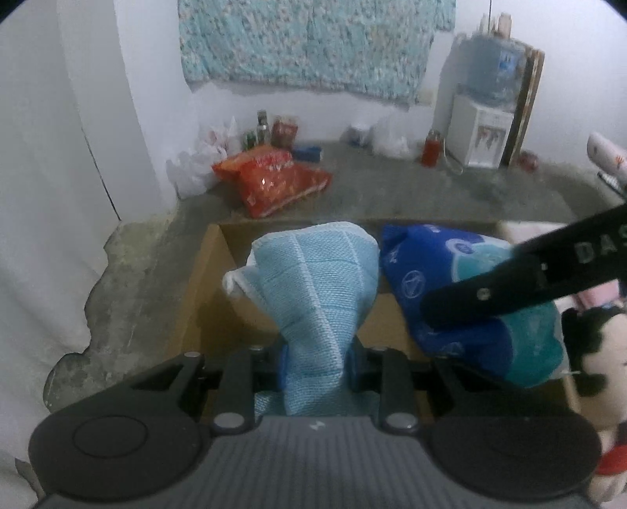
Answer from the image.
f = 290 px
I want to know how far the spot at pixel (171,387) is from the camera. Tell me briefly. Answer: Measured from the camera, the spot at pixel (171,387) is 7 cm away.
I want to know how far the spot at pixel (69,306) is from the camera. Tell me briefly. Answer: Measured from the camera, the spot at pixel (69,306) is 67 cm away.
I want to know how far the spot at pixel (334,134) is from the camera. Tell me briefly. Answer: Measured from the camera, the spot at pixel (334,134) is 149 cm away.
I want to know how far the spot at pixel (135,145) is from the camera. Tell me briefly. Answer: Measured from the camera, the spot at pixel (135,145) is 88 cm away.
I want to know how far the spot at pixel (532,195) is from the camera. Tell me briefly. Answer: Measured from the camera, the spot at pixel (532,195) is 124 cm away.
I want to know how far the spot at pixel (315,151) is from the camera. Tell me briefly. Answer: Measured from the camera, the spot at pixel (315,151) is 135 cm away.
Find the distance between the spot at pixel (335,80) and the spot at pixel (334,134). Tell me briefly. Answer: distance from the spot at pixel (335,80) to the spot at pixel (334,134) is roughly 31 cm
